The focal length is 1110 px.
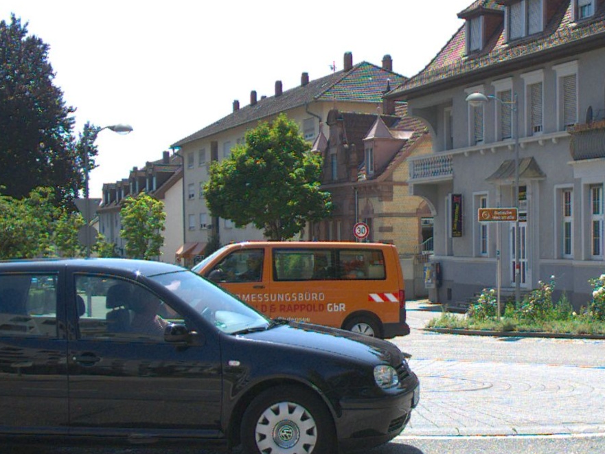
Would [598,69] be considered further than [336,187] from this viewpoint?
No

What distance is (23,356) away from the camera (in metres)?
7.75

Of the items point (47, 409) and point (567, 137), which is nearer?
point (47, 409)

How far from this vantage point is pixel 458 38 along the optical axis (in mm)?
45986

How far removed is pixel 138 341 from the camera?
877 centimetres

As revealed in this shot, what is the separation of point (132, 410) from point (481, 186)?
34207 millimetres

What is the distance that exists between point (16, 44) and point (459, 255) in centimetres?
2661

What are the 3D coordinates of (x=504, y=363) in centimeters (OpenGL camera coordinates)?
(329, -213, -1784)

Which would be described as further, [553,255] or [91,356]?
[553,255]

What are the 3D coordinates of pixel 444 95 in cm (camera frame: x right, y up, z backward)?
(558, 492, -4345)

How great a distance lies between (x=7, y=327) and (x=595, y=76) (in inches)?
1091

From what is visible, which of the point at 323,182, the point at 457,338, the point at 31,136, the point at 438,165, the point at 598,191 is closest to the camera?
the point at 457,338

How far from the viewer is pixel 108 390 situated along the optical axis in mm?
7620

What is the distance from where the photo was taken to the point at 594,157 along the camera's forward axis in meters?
32.8

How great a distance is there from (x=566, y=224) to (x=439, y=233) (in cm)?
1080

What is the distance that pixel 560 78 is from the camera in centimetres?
3593

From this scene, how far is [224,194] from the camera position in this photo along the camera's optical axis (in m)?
55.7

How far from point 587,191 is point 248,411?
90.5ft

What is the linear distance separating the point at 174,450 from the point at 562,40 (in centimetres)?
2973

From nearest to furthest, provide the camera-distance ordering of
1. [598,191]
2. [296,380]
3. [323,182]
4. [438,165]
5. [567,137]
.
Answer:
[296,380] → [598,191] → [567,137] → [438,165] → [323,182]

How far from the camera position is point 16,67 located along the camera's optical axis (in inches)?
2212

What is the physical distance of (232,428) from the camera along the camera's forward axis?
7.48m

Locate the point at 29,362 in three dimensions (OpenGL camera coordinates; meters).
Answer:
(-1.86, -0.89, -7.76)
